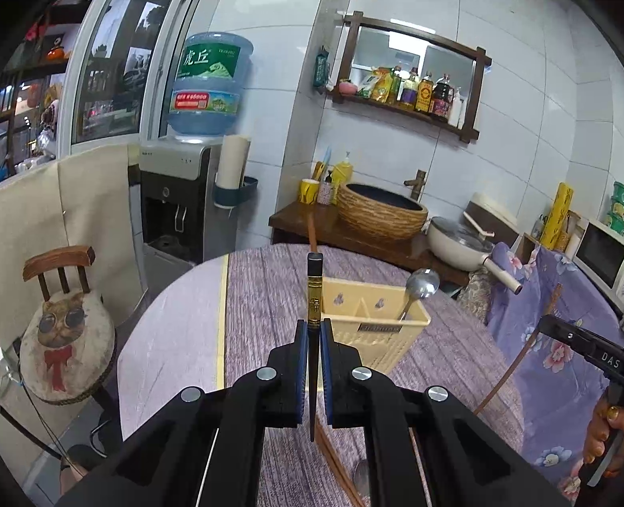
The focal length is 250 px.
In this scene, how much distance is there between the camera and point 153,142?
66.6 cm

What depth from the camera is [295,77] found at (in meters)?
0.721

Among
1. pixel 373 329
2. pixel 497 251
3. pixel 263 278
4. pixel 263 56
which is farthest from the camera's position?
pixel 497 251

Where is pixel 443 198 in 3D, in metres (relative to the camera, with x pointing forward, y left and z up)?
(1.112, -0.671, 0.291)

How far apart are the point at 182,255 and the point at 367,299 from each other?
76.2cm

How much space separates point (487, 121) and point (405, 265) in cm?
91.7

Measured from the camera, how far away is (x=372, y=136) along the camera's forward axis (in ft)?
3.593

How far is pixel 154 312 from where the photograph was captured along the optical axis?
367mm

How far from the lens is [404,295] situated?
1.047ft

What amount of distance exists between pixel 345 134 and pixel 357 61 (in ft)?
1.385

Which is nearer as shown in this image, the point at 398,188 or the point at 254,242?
the point at 254,242

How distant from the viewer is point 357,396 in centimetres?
6.5

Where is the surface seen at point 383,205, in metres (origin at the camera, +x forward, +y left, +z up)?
(0.801, -0.241, 0.164)

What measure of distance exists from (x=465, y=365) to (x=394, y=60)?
4.256ft

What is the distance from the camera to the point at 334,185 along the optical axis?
111.5cm

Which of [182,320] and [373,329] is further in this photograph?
[182,320]

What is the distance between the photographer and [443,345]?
1.451 ft

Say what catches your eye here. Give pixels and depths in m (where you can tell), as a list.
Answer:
- cat cushion [66,332]
- white pan [457,244]: 0.747 m
- cream plastic utensil holder [373,328]: 0.254 m
- metal spoon [422,284]: 0.303 m
- black chopstick [314,292]: 0.113 m
- woven basin [381,212]: 0.811 m
